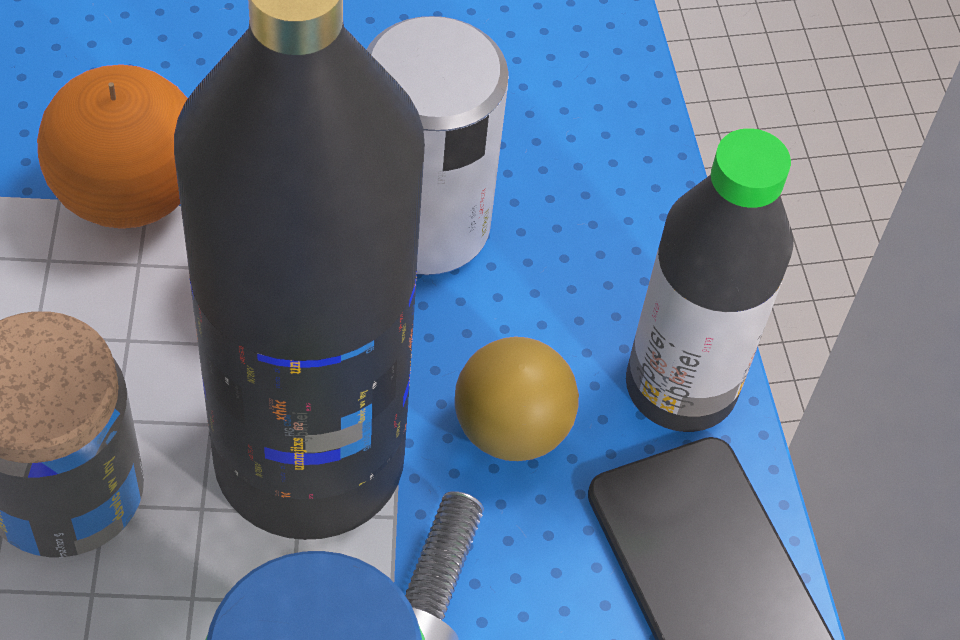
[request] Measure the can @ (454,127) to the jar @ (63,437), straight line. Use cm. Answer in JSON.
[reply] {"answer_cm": 21.5}
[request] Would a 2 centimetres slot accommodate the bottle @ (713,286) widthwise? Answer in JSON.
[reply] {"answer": false}
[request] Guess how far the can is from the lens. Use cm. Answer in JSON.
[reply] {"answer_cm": 78.4}
